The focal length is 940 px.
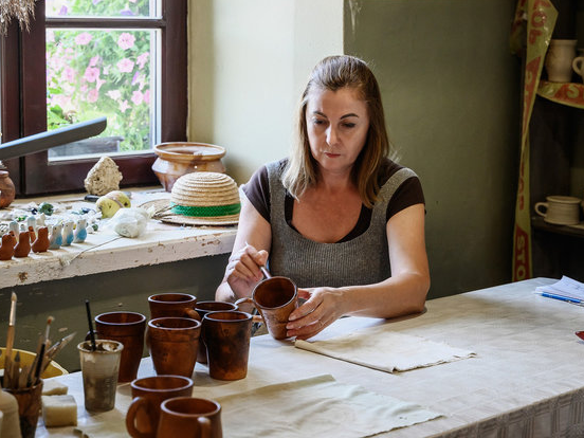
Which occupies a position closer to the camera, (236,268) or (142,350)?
(142,350)

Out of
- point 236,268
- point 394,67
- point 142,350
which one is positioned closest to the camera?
point 142,350

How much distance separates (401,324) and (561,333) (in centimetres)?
38

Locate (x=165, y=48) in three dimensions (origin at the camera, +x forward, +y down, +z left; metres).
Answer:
(3.60, -0.65, 0.48)

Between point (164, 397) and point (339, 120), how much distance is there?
128cm

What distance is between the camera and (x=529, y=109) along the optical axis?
11.7 ft

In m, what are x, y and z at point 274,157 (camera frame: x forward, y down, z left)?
(3.43, -0.22, 0.06)

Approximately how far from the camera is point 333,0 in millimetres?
3156

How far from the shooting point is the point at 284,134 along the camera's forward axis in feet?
11.1

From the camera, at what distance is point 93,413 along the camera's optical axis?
165 centimetres

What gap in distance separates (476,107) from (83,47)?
4.89 ft

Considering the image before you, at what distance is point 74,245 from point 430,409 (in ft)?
4.68

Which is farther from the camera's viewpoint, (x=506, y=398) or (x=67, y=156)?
(x=67, y=156)

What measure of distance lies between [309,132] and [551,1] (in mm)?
1454

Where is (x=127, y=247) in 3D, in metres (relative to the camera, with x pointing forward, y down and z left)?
(2.84, 0.08, 0.50)

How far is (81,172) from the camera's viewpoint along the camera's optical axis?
343cm

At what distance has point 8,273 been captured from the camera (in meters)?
2.60

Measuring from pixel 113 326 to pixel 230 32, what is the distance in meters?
2.00

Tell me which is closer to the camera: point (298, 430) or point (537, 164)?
point (298, 430)

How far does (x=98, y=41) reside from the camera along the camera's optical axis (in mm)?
3444

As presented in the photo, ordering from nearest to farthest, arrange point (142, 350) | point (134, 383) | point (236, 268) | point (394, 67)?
point (134, 383) < point (142, 350) < point (236, 268) < point (394, 67)

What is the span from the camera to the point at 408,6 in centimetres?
332

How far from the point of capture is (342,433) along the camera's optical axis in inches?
62.8
